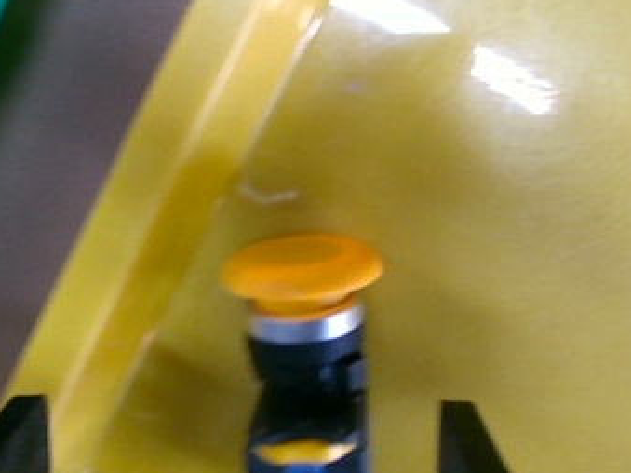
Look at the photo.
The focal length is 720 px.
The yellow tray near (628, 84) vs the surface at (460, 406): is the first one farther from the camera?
Yes.
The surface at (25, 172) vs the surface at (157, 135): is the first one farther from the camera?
Yes.
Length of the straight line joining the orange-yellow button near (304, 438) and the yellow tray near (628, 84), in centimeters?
11.6cm.
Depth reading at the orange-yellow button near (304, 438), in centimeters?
17.0cm.
